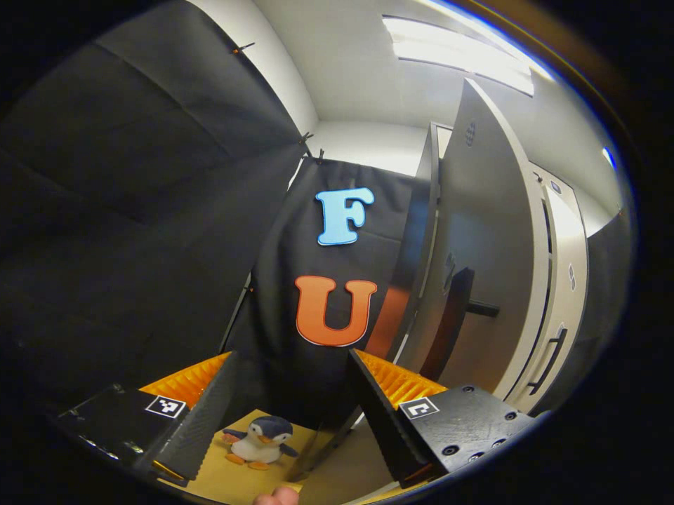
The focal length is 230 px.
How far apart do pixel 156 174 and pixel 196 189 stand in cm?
14.1

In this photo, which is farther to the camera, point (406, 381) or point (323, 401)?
point (323, 401)

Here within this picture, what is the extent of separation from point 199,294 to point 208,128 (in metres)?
0.552

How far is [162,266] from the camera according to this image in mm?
429

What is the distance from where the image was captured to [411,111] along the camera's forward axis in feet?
5.632

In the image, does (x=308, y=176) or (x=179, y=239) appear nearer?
(x=179, y=239)

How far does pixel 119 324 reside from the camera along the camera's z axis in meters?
0.300

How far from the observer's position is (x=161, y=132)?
315 millimetres

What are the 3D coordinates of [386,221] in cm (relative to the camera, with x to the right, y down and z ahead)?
(22.1, -15.5, 96.8)

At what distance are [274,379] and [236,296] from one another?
0.391 m

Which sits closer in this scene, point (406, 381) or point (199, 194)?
point (406, 381)

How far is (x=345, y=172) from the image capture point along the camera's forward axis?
1.120m

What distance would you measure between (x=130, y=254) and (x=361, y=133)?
2297mm

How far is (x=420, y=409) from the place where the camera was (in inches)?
2.55

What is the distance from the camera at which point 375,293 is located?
0.833 meters

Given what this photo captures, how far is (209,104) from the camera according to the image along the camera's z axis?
15.68 inches

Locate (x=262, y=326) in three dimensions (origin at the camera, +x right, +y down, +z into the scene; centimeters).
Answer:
(-26.6, 31.2, 75.2)

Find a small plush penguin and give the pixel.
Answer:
(260, 438)
